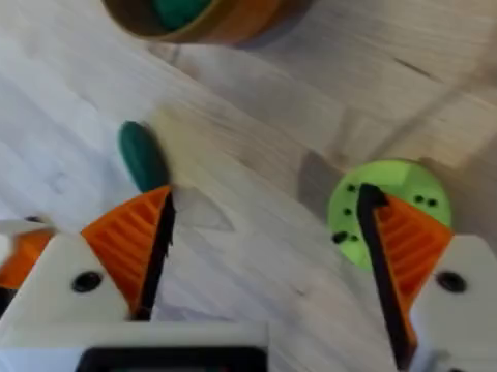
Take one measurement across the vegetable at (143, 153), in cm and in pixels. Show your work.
True size ≈ 3.8 cm
Opposite edges: (124, 162), (160, 147)
Apparent size = sqrt((160 - 124)^2 + (162 - 147)^2) = 39 px
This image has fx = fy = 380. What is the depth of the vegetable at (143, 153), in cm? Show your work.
Depth = focal length * true size / apparent size = 380 * 3.8 / 39 = 37.0 cm
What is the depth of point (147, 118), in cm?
40.6
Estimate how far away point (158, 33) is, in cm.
28.7
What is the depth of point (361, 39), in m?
0.285
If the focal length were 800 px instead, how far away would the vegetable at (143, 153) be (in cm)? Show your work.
Depth = focal length * true size / apparent size = 800 * 3.8 / 39 = 77.9 cm
